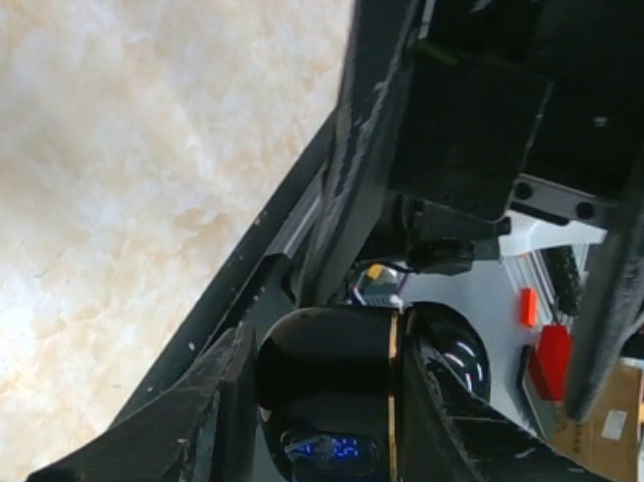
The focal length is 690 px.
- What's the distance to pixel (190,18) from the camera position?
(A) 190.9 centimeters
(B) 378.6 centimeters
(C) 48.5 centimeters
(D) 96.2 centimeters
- C
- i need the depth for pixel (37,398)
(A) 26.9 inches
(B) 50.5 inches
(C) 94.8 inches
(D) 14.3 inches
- D
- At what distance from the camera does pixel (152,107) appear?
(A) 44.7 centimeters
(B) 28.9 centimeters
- A
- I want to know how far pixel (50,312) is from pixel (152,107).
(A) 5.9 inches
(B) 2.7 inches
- A
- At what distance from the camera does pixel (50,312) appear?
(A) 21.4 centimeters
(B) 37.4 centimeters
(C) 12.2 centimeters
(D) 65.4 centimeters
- B
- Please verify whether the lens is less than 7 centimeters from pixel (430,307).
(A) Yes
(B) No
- B
